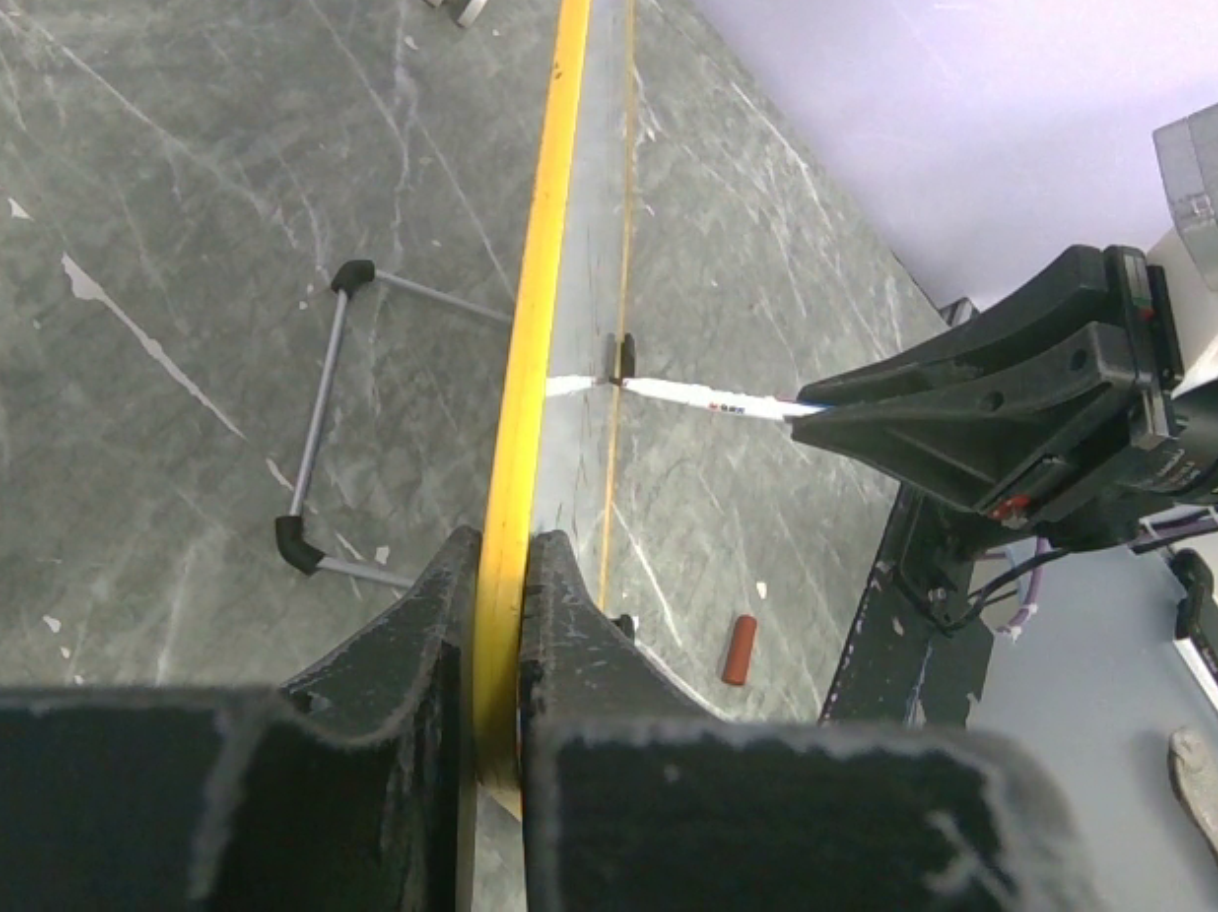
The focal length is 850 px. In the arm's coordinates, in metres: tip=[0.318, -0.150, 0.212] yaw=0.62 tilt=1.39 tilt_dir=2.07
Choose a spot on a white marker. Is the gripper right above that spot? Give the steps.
White marker: at (769, 408)
Going straight down, the gripper lands at: (205, 704)
Error right in the picture: about 0.182 m
Error up in the picture: about 0.127 m
Picture right, in the arm's axes = (cos(yaw), sin(yaw)) = (cos(0.62), sin(0.62)) = (0.814, 0.581)
Picture up, in the arm's axes = (-sin(yaw), cos(yaw)) = (-0.581, 0.814)
Move = error right * picture right + error up * picture up = 0.182 * (0.814, 0.581) + 0.127 * (-0.581, 0.814) = (0.074, 0.209) m
Target = tip + move = (0.318, -0.150) + (0.074, 0.209) = (0.392, 0.059) m
Distance to move = sqrt(0.074^2 + 0.209^2) = 0.222 m
Lined up (within 0.02 m)? 0.222 >= 0.02, so no
